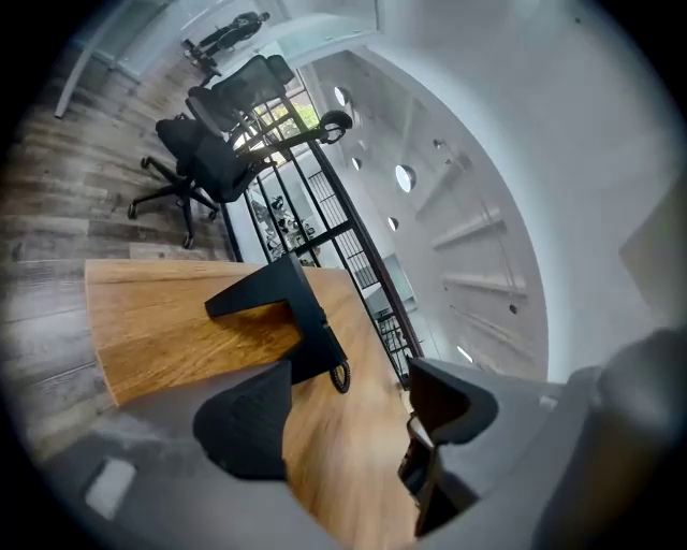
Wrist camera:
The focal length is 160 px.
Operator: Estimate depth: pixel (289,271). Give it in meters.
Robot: ~0.142 meters
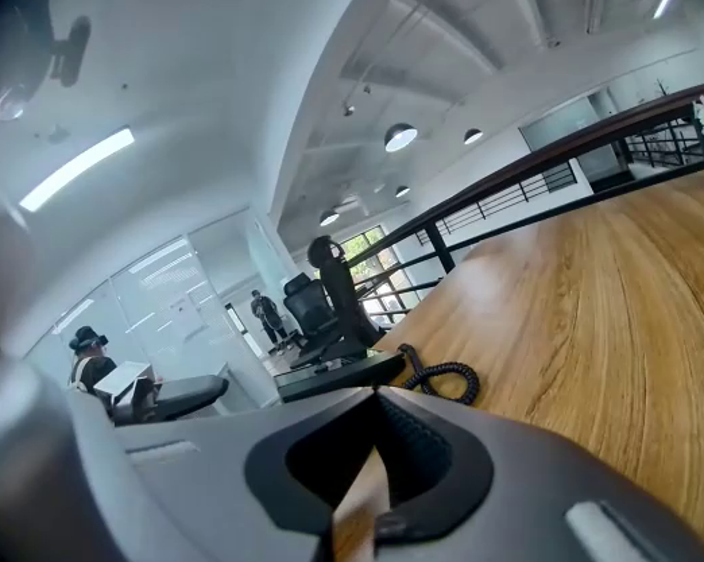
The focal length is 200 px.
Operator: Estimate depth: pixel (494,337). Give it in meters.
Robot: ~0.249 meters
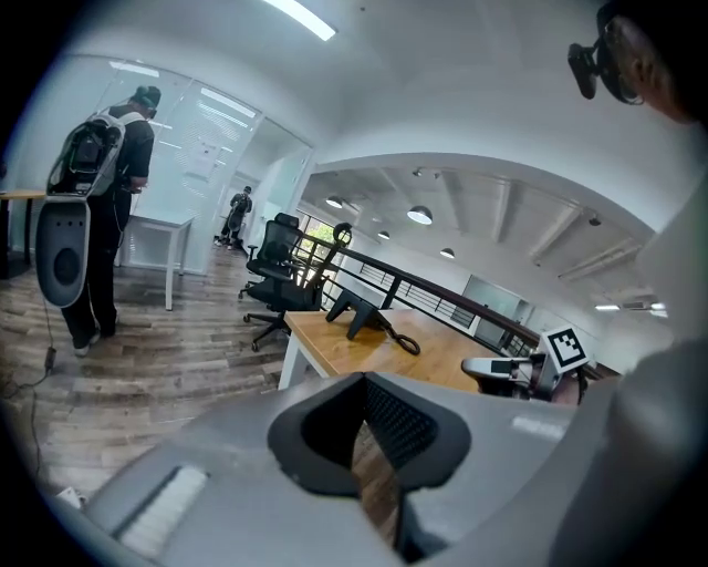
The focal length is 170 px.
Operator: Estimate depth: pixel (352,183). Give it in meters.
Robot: ~4.819 meters
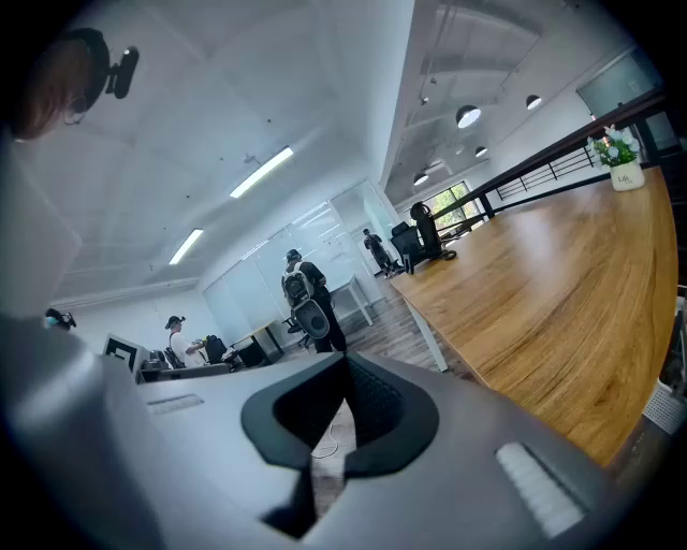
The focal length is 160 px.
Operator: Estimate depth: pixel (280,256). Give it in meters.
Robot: ~3.404 meters
